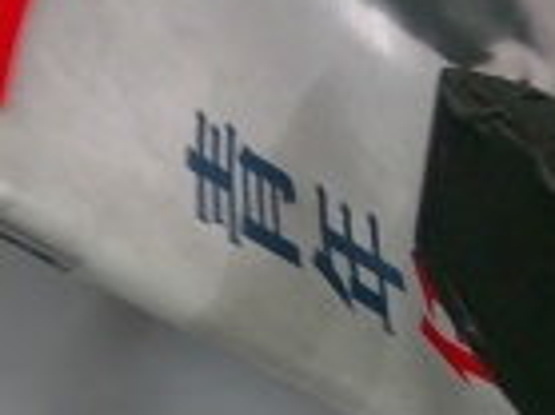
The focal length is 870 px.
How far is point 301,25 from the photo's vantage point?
11.0cm

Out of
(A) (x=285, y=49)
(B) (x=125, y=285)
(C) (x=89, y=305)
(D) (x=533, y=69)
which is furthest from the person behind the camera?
(C) (x=89, y=305)

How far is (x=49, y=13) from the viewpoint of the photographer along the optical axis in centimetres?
8.4

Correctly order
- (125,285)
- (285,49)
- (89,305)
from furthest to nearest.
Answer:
1. (89,305)
2. (285,49)
3. (125,285)

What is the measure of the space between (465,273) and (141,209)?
3.5cm

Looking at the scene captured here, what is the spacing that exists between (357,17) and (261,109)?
0.03 m

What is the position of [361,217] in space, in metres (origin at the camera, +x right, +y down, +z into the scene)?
(0.010, 0.001, 0.108)

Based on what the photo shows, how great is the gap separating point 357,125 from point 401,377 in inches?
1.23

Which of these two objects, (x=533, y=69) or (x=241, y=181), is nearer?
(x=241, y=181)

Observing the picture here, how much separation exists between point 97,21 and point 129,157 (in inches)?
0.61

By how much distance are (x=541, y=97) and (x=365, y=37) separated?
0.03 m

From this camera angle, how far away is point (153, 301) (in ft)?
0.27

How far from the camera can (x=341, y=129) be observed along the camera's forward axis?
11.0 centimetres

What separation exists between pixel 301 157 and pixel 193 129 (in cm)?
1.6

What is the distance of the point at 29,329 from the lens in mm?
166

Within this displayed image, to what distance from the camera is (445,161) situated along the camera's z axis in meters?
0.10

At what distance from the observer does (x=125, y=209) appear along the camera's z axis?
8.2 cm

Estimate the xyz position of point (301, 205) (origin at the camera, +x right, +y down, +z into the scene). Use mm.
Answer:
(2, 0, 101)

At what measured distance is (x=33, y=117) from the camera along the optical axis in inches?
3.10

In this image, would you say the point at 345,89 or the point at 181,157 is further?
the point at 345,89

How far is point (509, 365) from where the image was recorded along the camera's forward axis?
0.295 ft

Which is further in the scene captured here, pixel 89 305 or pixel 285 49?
pixel 89 305

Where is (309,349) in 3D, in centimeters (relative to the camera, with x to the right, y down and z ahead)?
(0.3, 1.5, 9.3)
